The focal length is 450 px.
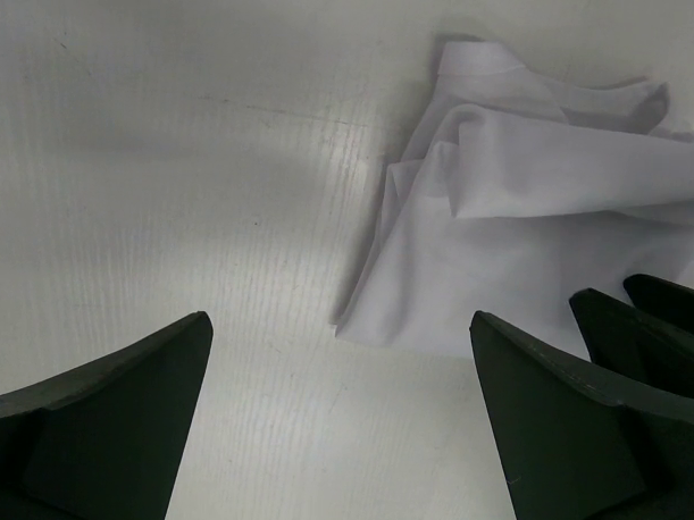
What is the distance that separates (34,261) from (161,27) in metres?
0.12

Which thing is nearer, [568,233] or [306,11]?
[306,11]

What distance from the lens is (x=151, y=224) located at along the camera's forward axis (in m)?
0.22

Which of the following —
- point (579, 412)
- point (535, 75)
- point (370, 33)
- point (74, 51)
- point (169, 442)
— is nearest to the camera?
point (579, 412)

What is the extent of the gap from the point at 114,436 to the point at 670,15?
12.61 inches

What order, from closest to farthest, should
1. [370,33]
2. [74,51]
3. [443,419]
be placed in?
[74,51] < [370,33] < [443,419]

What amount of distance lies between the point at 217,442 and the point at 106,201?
0.16 m

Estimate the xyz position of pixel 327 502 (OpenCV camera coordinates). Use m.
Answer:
(-0.014, 0.178, 0.320)

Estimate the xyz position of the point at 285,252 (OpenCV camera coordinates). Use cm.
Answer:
(-3.3, -0.4, 24.0)

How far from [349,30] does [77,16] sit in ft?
0.37

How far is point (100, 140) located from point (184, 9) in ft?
0.22

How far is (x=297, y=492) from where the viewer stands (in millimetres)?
309

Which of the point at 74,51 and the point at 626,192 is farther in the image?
the point at 626,192

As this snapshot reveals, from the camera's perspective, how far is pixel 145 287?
0.749ft

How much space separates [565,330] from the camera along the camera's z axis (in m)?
0.26

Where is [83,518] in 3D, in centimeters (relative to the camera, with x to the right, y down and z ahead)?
(-4.7, 4.6, 7.7)

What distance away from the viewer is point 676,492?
58 millimetres

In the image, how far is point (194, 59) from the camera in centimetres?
19.6

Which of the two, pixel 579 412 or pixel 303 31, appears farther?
pixel 303 31

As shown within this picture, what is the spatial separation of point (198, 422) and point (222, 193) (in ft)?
0.47

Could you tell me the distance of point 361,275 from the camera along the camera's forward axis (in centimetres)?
25.5

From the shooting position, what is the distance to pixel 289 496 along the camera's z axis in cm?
30.9

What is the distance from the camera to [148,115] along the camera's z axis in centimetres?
19.9
